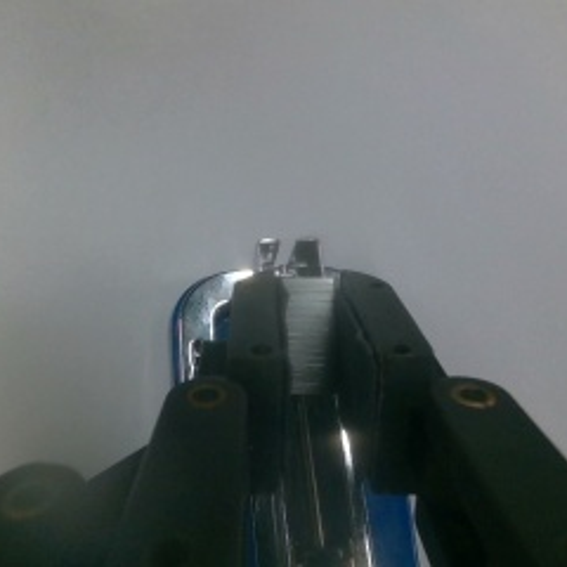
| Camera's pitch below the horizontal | 65° |
